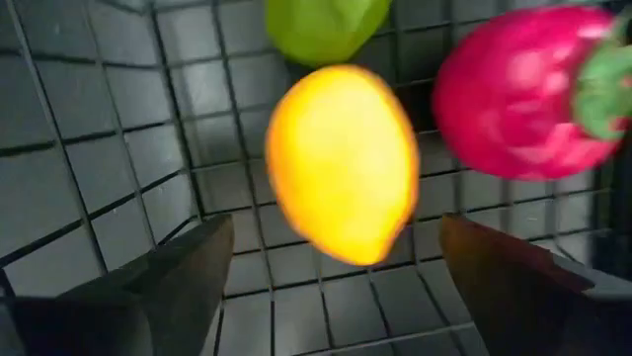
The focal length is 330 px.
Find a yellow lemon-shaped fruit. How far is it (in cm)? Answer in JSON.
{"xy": [341, 163], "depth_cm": 12.2}
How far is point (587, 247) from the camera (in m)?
0.20
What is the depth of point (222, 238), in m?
0.10
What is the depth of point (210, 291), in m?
0.09
